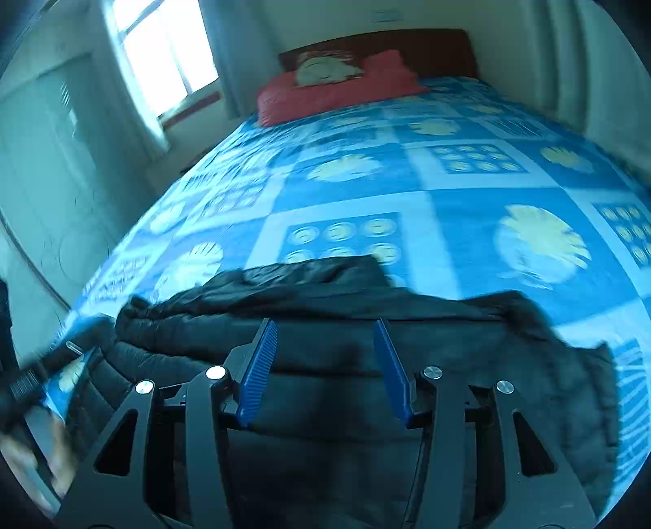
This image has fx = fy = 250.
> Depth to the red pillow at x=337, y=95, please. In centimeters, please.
It's roughly 93.2 centimeters from the lens.
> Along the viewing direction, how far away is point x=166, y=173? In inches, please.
The depth is 72.2 inches.
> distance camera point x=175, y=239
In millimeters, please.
It's about 447 millimeters away.
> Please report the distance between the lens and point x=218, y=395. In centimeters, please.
Maybe 6.5 centimeters.
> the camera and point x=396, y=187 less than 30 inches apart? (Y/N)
Y
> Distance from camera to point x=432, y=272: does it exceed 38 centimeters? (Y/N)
N
